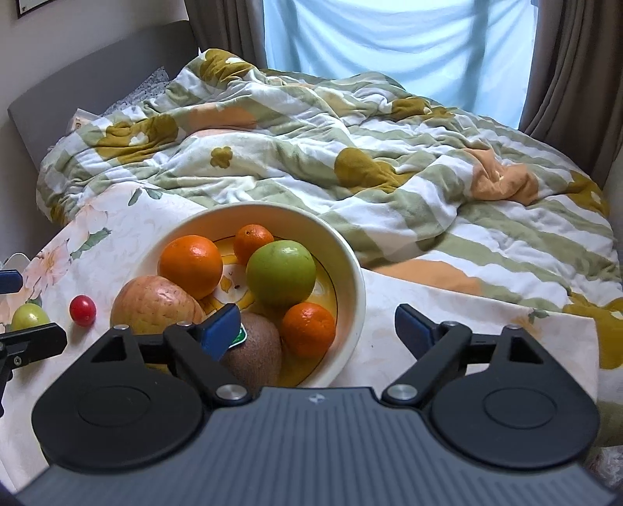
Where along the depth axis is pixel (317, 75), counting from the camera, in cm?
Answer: 131.2
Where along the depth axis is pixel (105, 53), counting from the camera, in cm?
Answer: 82.6
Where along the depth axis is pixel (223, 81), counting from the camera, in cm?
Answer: 85.6
